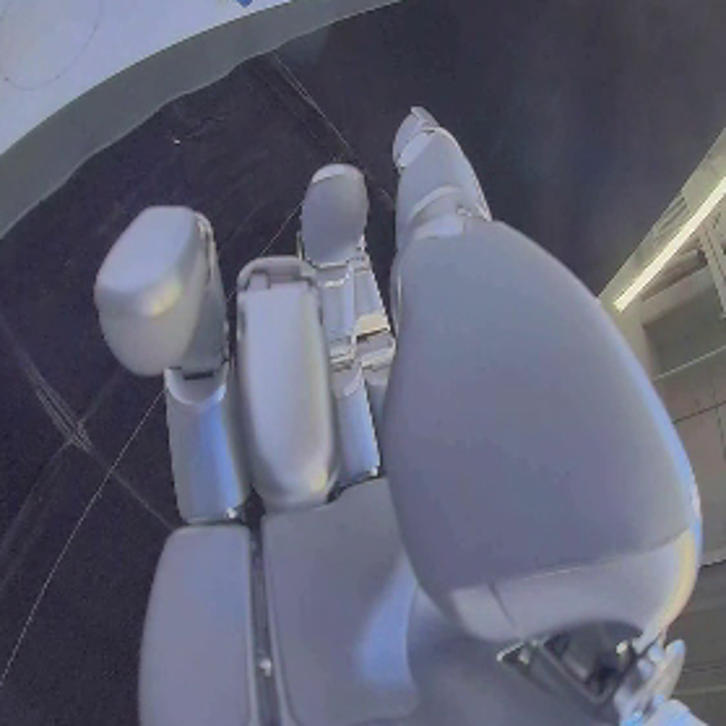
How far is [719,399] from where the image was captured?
62.29 inches

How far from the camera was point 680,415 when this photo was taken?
1840 mm

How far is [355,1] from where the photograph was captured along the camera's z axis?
41.2 centimetres

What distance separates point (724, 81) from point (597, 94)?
489 mm

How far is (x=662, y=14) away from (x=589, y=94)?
0.32 meters

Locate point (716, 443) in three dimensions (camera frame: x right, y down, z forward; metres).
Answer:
(2.207, 0.589, 1.527)

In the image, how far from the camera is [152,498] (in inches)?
27.27

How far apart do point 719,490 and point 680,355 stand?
941 mm

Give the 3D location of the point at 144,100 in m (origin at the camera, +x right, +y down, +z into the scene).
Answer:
(-0.189, -0.154, 0.229)

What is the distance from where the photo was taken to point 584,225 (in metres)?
1.07

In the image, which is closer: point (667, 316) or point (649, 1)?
point (649, 1)

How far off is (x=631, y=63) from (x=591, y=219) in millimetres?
484

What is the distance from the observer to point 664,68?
0.63 m

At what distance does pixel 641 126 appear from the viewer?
0.77m

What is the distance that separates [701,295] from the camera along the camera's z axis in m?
1.86

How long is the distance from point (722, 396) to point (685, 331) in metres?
0.58

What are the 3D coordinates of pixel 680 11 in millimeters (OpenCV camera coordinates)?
(885, -773, 489)

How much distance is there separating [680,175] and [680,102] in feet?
0.73

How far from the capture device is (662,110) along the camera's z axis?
70.7 cm
